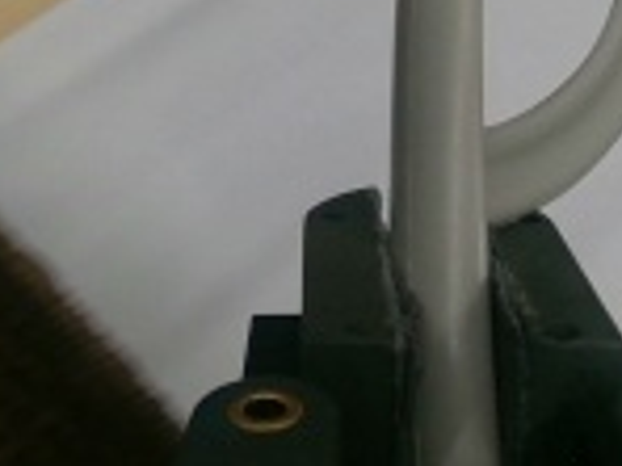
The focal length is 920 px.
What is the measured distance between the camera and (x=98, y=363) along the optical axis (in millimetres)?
198

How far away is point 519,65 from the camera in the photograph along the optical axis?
391mm

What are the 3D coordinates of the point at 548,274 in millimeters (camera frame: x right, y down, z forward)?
(24, 4, 92)

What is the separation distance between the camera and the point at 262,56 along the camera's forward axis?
0.396 metres

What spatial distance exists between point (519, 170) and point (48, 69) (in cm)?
31.4

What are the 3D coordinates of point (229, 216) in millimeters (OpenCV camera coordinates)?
(-31, -7, 354)

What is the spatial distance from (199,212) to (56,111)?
0.264 feet

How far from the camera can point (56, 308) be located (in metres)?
0.200

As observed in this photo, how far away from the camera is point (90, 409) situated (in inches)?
12.01

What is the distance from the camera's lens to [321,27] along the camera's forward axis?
40.3 cm

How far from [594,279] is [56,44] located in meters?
0.248

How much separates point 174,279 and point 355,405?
26.6 cm

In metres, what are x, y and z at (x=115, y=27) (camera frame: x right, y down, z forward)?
(-0.086, -0.092, 0.406)

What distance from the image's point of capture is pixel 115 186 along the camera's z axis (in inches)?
14.26

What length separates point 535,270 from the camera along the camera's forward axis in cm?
9.4

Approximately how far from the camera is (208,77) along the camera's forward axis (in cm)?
39.0
